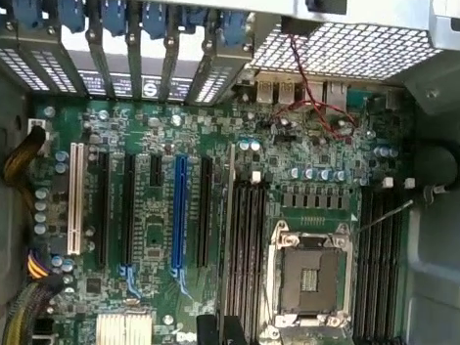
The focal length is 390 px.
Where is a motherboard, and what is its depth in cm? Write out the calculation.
Position in the image: (179, 213)
Edges: (32, 242), (355, 232)
Size in the image = √((355 − 32)² + (242 − 232)²) = 323 px
Physical size ≈ 27.2 cm
Distance = focal length × physical size ÷ size in the image = 390 × 27.2 ÷ 323 = 32.8 cm
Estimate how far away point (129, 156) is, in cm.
30.3
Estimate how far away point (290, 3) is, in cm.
16.9
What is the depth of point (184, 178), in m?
0.31
